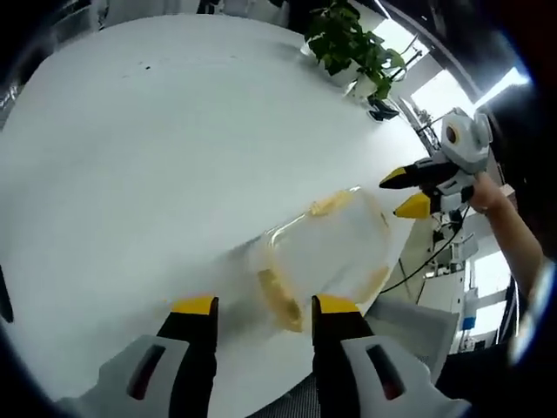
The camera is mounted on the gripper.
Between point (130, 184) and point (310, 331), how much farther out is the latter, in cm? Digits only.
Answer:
3.9
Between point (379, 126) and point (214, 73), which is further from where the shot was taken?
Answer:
point (379, 126)
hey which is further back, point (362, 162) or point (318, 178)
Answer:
point (362, 162)
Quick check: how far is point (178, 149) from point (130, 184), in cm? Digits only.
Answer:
7.5
